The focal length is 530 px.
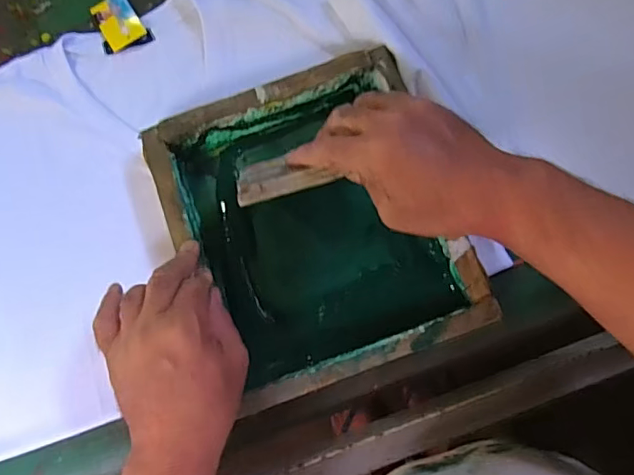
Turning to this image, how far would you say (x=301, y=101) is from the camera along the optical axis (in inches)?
18.83

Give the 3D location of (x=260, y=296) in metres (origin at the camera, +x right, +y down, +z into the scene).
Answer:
(-0.051, 0.054, 0.479)

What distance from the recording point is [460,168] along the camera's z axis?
34.0 cm

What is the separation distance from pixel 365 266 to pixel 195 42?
0.282m

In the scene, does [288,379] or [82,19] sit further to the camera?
[82,19]

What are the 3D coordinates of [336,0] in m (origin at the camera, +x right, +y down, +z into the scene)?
(0.019, -0.233, 0.507)

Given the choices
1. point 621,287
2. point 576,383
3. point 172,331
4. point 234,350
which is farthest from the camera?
point 576,383

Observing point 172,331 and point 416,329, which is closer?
point 172,331

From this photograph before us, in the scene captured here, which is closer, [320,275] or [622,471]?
[320,275]

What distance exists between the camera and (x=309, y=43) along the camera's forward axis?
51.8 cm

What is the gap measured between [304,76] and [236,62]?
0.306ft

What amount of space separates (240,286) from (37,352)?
199 millimetres

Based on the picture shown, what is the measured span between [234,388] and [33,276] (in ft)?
0.808

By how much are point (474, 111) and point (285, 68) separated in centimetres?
19.0

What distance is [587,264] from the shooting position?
1.092ft

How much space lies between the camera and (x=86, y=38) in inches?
20.65

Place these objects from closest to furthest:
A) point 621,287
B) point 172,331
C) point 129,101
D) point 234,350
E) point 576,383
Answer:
point 621,287 → point 172,331 → point 234,350 → point 576,383 → point 129,101

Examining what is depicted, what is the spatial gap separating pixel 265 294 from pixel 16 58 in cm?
35.2

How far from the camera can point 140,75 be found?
20.41 inches

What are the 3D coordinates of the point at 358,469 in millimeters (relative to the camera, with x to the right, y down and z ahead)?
(36, 202, 467)

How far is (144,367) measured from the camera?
0.367m

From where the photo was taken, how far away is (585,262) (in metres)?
0.332

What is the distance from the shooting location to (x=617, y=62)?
0.515 m
